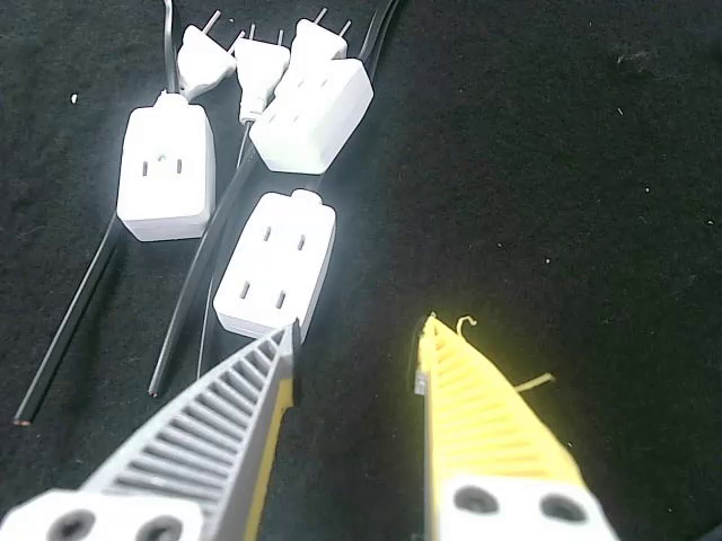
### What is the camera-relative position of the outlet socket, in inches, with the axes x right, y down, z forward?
-0.9, 0.0, 6.4

